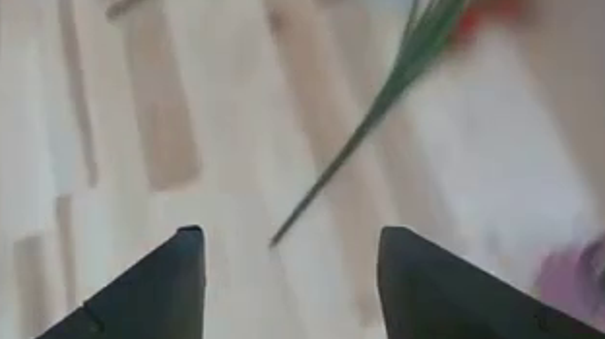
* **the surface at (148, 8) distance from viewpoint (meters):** 0.57
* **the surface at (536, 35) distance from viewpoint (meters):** 0.50
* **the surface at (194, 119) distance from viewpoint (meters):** 0.53
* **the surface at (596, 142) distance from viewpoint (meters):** 0.47
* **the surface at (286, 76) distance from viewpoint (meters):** 0.53
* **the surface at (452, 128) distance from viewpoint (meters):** 0.49
